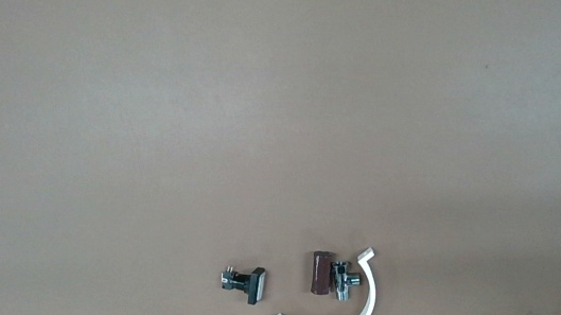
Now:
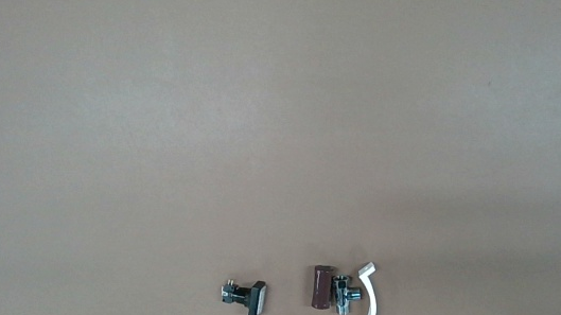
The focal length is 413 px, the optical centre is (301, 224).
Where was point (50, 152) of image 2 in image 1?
[49, 140]
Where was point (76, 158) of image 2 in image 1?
[76, 147]
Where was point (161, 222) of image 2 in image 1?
[160, 209]
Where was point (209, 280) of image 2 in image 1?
[208, 267]
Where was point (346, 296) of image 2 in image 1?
[345, 281]
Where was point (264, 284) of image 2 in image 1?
[263, 270]
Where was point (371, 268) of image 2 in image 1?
[370, 253]
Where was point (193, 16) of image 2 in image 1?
[190, 3]
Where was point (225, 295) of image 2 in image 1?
[225, 282]
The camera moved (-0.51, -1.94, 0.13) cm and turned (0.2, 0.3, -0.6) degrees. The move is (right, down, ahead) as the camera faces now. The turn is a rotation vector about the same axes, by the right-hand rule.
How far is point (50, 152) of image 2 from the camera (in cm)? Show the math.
Match in image 1: (49, 140)
Lens distortion: small
Without the rotation = (49, 140) rotated by (-0.2, -0.3, 0.6) degrees = (47, 139)
Parallax in y = 139 − 152 = -13 px
Pixels from centre = 139 − 224 = -85 px
Depth = (focal length × move down − pixels from centre × move ahead) / parallax = (413 × (-1.94) − (-85) × 0.13) / (-13) = (-801.22 − (-11.05)) / (-13) = -790.17 / (-13) = 60.8 cm
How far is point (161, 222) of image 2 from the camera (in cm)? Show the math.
Match in image 1: (160, 209)
Lens distortion: small
Without the rotation = (160, 209) rotated by (-0.2, -0.3, 0.6) degrees = (158, 209)
Parallax in y = 209 − 222 = -13 px
Pixels from centre = 209 − 224 = -15 px
Depth = (focal length × move down − pixels from centre × move ahead) / parallax = (413 × (-1.94) − (-15) × 0.13) / (-13) = (-801.22 − (-1.95)) / (-13) = -799.27 / (-13) = 61.5 cm
